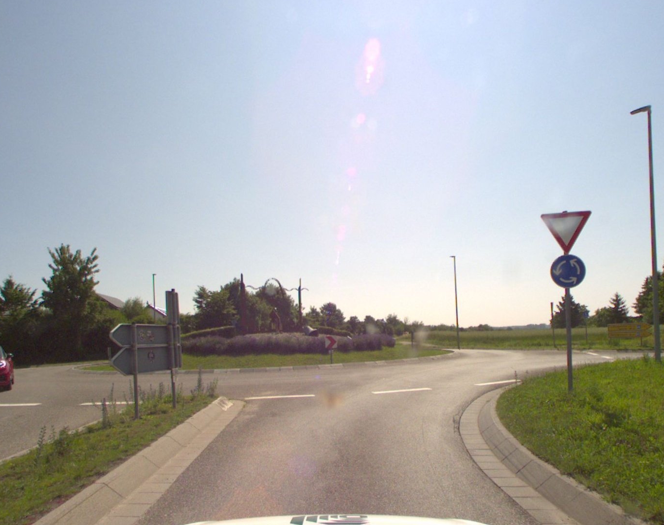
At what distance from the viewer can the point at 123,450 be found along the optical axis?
207 inches

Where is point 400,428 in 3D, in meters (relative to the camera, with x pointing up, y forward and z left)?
(-2.61, 7.22, -1.09)

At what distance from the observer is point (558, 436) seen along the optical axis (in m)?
5.53

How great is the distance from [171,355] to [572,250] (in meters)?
7.70

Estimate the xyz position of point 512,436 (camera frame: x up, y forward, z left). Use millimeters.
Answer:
(-2219, 5863, -2321)

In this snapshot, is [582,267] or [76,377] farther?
[76,377]

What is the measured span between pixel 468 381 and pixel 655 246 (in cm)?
766

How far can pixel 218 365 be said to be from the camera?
794 inches

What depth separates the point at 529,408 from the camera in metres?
7.34

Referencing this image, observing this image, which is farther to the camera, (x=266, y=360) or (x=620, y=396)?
(x=266, y=360)

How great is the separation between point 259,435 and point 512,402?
4244 millimetres

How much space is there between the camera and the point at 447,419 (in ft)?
25.8

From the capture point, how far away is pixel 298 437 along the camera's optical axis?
6609mm

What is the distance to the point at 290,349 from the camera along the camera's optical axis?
21972mm

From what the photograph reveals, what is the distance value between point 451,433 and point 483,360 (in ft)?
45.6

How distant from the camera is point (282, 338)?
22262 mm

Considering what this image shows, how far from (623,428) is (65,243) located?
49.4 meters

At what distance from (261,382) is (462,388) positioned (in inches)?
229

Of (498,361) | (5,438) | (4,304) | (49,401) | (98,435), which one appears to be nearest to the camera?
(98,435)

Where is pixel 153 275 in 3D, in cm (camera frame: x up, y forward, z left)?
(-133, 4457, 1688)

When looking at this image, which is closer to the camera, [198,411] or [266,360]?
[198,411]

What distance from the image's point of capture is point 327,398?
10.3m

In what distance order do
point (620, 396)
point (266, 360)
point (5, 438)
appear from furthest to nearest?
point (266, 360), point (620, 396), point (5, 438)
